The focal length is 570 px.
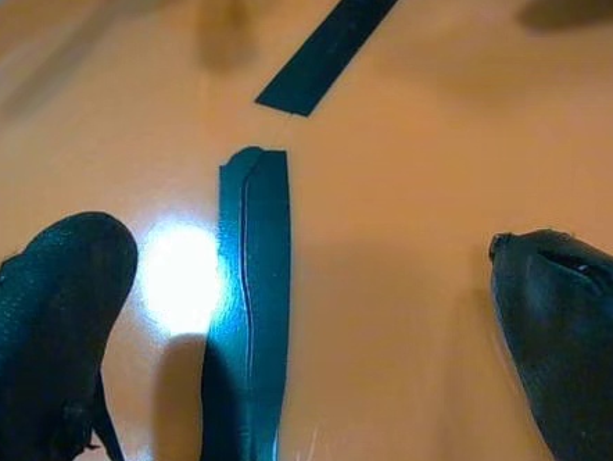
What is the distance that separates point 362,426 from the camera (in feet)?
0.351

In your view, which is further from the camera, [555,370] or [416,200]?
[416,200]

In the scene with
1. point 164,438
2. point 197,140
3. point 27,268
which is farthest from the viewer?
point 197,140

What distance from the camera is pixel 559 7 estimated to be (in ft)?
0.493

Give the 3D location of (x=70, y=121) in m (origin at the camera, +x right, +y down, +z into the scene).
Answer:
(-0.074, -0.034, 0.170)

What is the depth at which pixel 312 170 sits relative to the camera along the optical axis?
0.460ft

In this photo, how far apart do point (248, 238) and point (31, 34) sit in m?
0.127

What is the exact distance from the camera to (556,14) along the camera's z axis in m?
0.150

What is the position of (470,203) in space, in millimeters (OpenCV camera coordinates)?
(35, -6, 124)

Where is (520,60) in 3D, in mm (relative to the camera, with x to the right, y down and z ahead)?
(54, -43, 144)

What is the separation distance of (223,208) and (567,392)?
0.276 feet

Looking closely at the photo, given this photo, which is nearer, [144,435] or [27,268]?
[27,268]

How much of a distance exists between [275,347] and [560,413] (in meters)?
0.054

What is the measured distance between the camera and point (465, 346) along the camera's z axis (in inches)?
4.36

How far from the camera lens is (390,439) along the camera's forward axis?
106mm

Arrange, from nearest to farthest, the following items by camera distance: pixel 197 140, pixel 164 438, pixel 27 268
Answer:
pixel 27 268 < pixel 164 438 < pixel 197 140

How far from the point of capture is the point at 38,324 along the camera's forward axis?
65 mm

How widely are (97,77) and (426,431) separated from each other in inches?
5.68

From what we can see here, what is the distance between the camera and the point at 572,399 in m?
0.081

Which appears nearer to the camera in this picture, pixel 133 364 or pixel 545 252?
pixel 545 252

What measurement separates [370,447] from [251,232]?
0.174ft

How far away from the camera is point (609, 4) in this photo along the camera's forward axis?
0.484 feet

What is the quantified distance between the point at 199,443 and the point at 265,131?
0.262 feet
